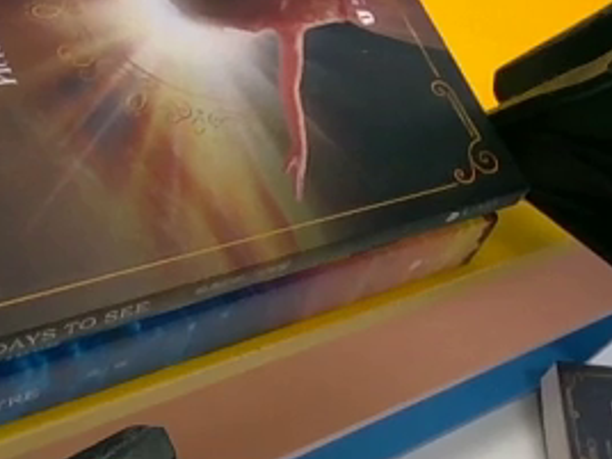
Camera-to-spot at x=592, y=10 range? Close to 15.5in.
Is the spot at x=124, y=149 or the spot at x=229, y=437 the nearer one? Should be the spot at x=124, y=149.
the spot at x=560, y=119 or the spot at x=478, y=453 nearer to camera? The nearer one is the spot at x=560, y=119.
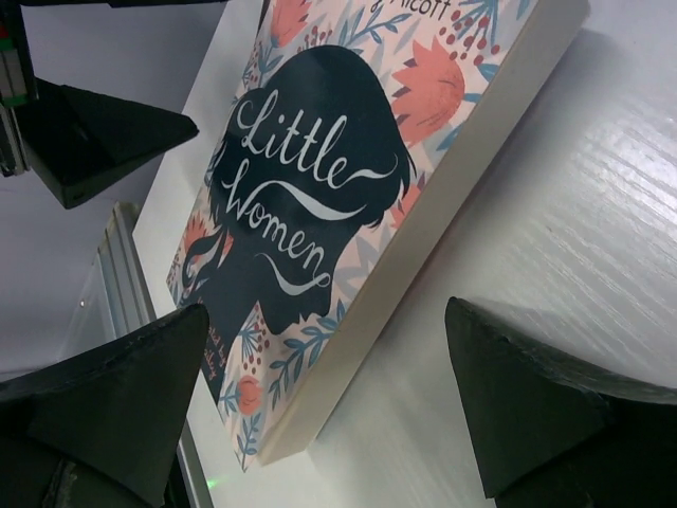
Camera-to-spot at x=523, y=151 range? Close to 5.4in.
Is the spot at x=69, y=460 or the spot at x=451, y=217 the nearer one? Should be the spot at x=69, y=460.
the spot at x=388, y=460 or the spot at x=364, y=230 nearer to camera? The nearer one is the spot at x=364, y=230.
